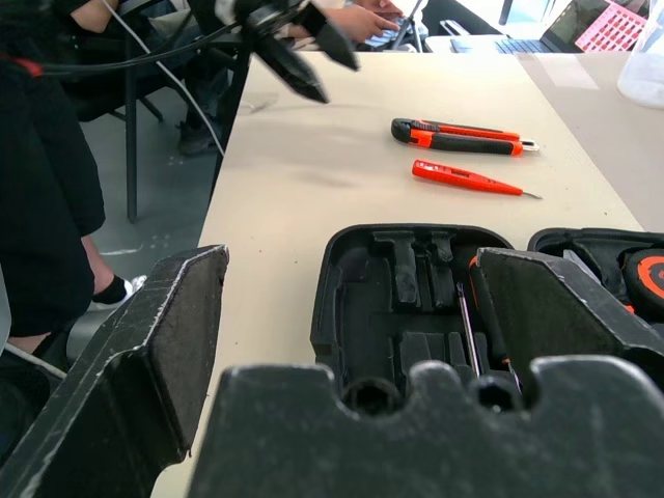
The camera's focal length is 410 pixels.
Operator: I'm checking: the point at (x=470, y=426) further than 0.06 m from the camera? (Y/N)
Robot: N
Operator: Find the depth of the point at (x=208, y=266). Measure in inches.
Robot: It's about 3.4 in away.
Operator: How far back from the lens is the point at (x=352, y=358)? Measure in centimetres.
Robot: It's about 25.7 cm away.
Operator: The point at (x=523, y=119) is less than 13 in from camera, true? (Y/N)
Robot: N
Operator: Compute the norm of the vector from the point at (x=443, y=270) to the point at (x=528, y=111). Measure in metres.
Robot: 0.316 m or so.
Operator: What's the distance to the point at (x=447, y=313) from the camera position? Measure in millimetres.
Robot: About 277 mm from the camera.
